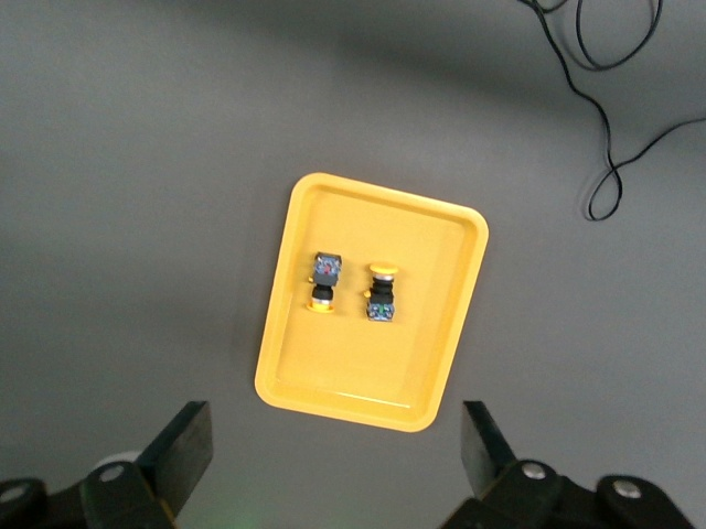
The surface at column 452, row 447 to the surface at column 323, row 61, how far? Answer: 58.9 cm.
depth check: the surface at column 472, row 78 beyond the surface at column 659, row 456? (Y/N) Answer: N.
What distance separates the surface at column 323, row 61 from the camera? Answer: 54.6 cm.
